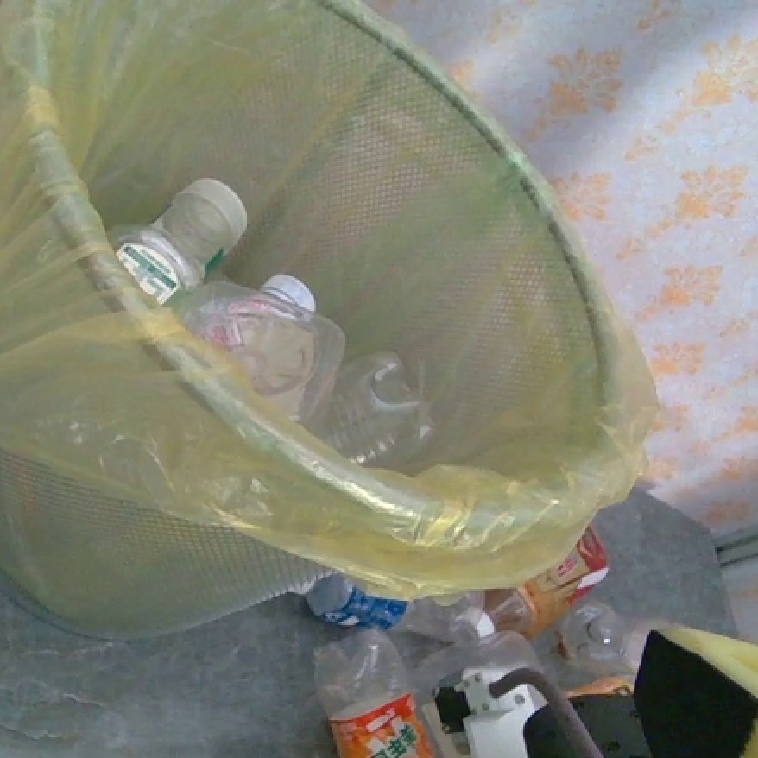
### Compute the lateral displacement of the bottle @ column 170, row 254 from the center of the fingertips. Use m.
Around 0.066 m to the left.

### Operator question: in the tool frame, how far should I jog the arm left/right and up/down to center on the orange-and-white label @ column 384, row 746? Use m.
It's 0.051 m to the right and 0.290 m down in the gripper's frame.

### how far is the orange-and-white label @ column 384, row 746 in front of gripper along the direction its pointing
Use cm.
21.6 cm.

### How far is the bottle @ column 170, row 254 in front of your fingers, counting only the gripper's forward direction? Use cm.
26.2 cm along the approach axis.

